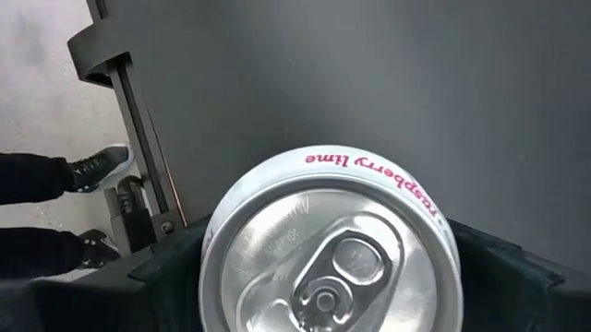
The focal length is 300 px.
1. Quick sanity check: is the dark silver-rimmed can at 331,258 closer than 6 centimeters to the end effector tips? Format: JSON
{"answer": true}
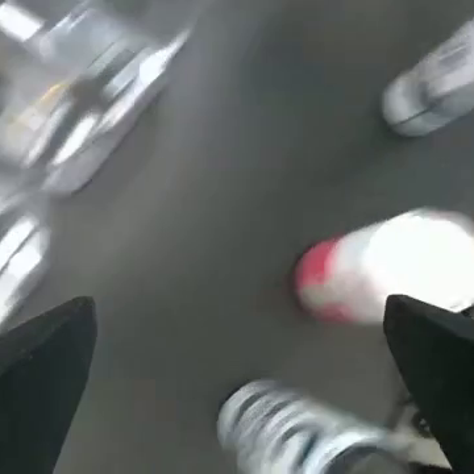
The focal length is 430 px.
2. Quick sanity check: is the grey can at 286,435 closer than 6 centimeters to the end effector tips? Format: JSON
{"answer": false}
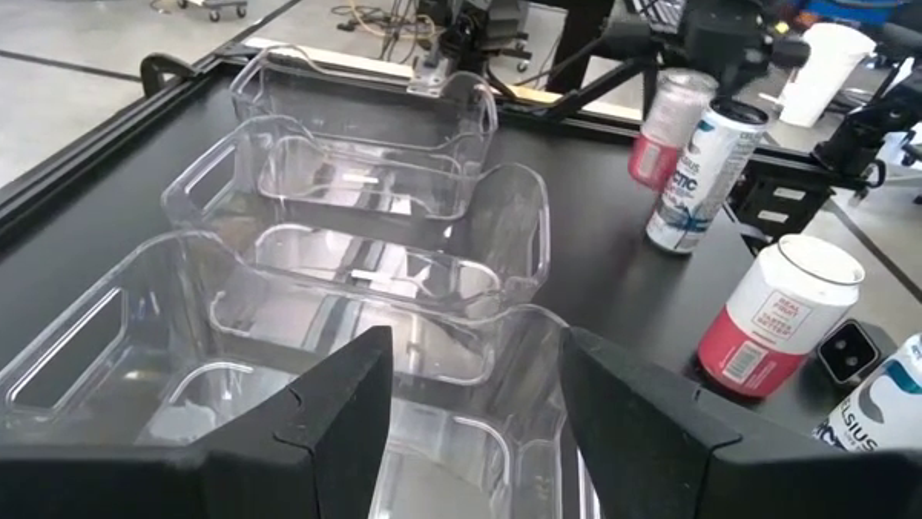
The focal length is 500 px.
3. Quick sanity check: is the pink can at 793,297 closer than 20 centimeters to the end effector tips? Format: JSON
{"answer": false}
